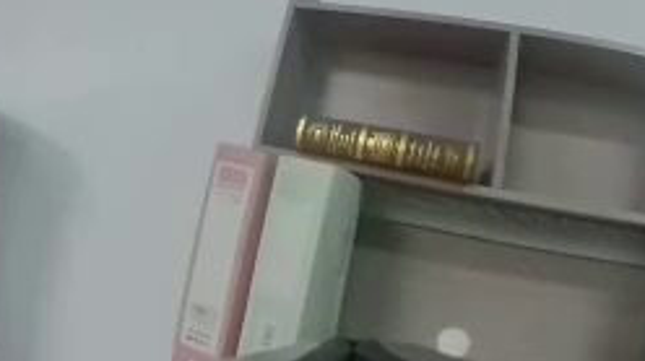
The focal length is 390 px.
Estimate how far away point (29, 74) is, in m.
0.84
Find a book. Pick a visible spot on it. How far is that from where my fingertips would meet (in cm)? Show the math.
Where the fingertips would meet: at (371, 334), depth ≈ 11.0 cm
Book: at (391, 149), depth ≈ 45.0 cm
Forward = object depth − fingertip depth = 45.0 − 11.0 = 34.0 cm
Right of the fingertips ≈ 4.6 cm
Down from the fingertips ≈ -5.9 cm
Total distance = √(forward² + right² + down²) = √(34.0² + 4.6² + (-5.9)²) = 34.8 cm
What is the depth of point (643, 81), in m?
0.49
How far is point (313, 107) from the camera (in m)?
0.65
